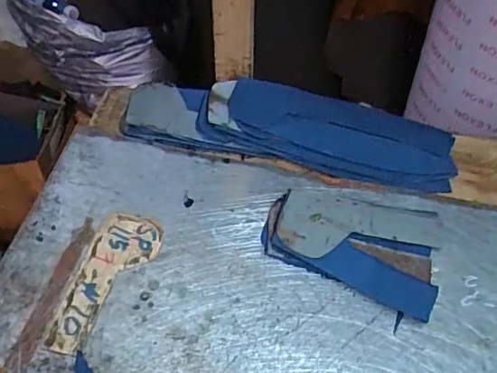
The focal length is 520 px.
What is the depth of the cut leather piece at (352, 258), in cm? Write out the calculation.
Endpoints: (262, 243), (431, 272)
Real span ≈ 14.5 cm
Span in the image = √((431 − 262)² + (272 − 243)²) = 171 px
Depth = focal length × real span / span in the image = 520 × 14.5 / 171 = 44.1 cm
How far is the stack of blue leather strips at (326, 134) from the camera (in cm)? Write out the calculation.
Endpoints: (203, 103), (455, 167)
Real span ≈ 25.2 cm
Span in the image = √((455 − 203)² + (167 − 103)²) = 260 px
Depth = focal length × real span / span in the image = 520 × 25.2 / 260 = 50.4 cm
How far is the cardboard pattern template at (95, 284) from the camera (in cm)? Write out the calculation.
Endpoints: (143, 217), (53, 351)
Real span ≈ 13.3 cm
Span in the image = √((143 − 53)² + (351 − 217)²) = 161 px
Depth = focal length × real span / span in the image = 520 × 13.3 / 161 = 43.0 cm
